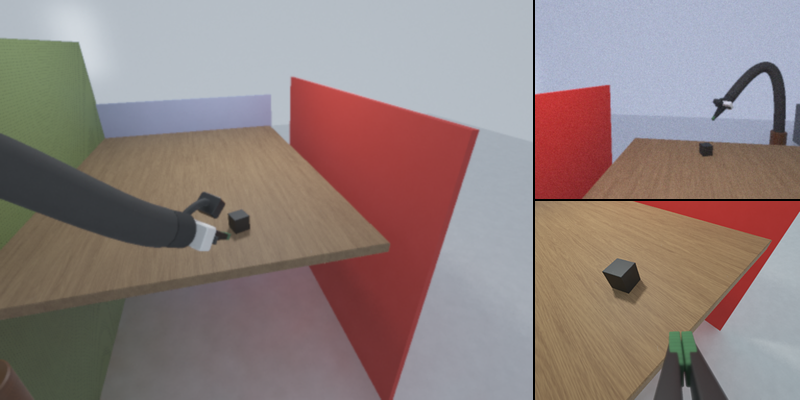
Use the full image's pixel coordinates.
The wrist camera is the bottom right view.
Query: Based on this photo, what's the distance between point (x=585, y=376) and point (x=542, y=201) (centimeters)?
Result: About 112.2 centimeters
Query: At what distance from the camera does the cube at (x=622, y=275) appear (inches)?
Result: About 8.8 inches
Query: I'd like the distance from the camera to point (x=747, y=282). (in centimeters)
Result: About 62.2 centimeters
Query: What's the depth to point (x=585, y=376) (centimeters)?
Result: About 17.1 centimeters
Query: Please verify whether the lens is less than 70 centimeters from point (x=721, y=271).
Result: Yes
